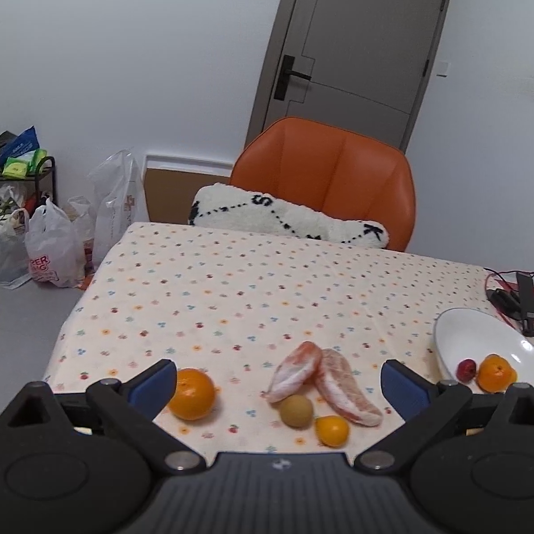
Query: To hold on to the rack at (53, 181) for as long as possible while panning, which way should the camera go, left or right?
(A) right
(B) left
Result: B
Query: If a sheet slid horizontally across the camera's lens and covered the small orange fruit at (331, 430) before the bigger orange at (192, 393), which side did it come in from, left or right?
(A) left
(B) right
Result: B
Query: Which direction, right or left, would you tug the rack at (53, 181) to get it nearer the middle of the image?
(A) right
(B) left
Result: A
